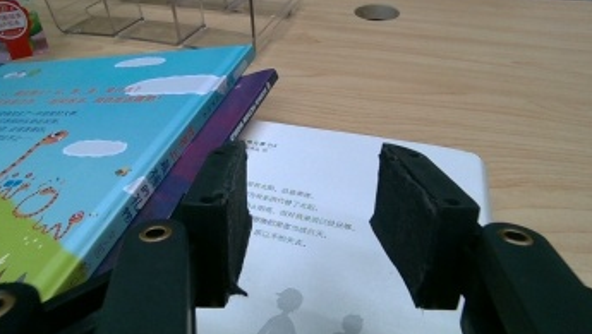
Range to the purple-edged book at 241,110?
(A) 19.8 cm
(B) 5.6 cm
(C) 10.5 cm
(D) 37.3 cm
A
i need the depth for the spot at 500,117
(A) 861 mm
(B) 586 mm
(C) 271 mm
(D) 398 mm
C
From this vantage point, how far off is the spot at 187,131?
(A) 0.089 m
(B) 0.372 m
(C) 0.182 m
C
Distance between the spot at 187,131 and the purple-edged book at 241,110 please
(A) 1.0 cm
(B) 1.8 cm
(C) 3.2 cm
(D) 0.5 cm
C
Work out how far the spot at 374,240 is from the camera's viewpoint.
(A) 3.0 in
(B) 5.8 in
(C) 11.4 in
B
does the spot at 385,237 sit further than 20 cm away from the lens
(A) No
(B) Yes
A
